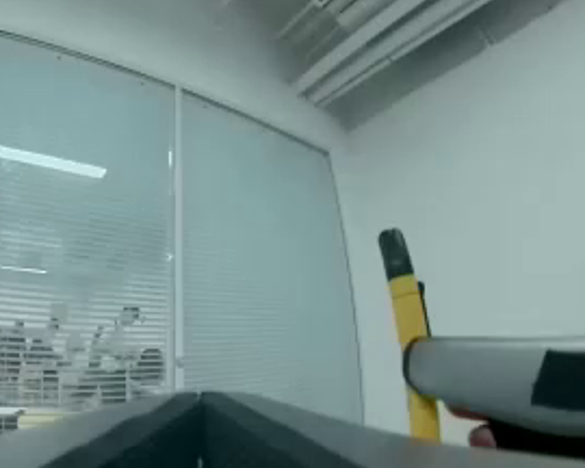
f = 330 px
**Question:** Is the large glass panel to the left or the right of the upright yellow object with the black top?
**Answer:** To the left

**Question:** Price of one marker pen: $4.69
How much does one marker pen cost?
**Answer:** $4.69

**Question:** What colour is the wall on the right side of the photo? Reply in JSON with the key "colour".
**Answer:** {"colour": "white"}

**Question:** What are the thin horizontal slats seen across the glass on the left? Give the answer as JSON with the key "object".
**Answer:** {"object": "blinds"}

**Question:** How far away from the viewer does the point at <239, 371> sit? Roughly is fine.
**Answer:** Approximately 4 feet.

